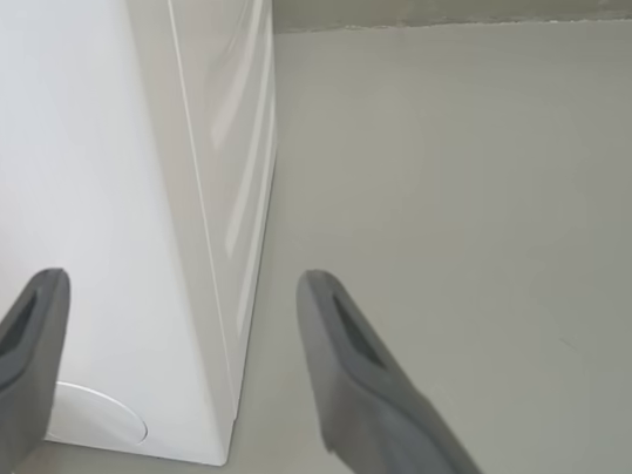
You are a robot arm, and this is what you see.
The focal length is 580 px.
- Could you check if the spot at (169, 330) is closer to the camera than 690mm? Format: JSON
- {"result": true}
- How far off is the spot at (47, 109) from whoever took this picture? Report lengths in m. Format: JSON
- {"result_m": 0.197}
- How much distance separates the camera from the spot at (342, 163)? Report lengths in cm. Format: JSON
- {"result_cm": 70.4}
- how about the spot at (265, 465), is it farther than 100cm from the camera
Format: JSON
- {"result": false}
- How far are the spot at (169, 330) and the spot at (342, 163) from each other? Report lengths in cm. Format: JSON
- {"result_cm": 44.1}
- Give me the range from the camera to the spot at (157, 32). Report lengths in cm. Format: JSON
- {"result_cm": 20.0}
